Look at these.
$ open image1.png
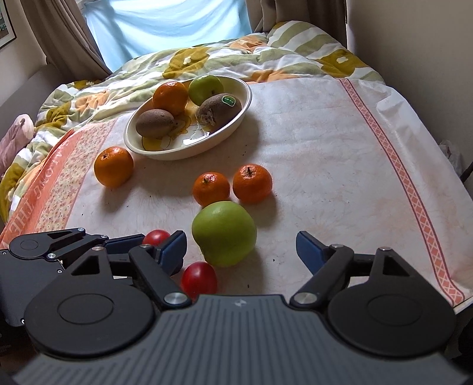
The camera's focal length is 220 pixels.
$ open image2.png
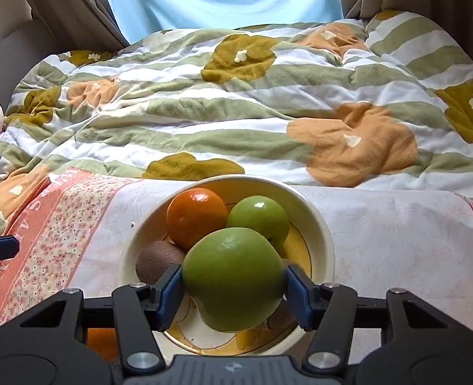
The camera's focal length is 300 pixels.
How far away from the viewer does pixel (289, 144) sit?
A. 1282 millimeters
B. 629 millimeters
B
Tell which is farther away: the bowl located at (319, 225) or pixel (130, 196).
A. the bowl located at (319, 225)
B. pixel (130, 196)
B
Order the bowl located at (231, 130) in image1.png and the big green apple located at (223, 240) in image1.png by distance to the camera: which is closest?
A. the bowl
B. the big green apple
B
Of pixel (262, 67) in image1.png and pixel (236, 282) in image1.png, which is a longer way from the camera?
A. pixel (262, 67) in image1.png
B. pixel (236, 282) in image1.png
A
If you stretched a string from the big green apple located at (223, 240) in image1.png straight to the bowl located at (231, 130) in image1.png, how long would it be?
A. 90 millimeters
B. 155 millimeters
B
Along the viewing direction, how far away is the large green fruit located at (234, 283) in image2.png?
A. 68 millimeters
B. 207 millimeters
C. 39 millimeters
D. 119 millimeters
D
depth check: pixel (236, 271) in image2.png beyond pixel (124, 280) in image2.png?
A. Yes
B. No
B
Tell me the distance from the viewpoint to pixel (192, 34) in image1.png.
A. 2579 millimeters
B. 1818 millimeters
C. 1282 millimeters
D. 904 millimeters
C
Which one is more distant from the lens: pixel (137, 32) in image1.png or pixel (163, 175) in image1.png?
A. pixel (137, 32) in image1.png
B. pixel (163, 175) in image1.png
A
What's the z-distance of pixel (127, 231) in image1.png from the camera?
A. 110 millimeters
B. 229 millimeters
B
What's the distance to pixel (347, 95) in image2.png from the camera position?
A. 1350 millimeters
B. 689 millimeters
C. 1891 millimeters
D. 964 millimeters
B
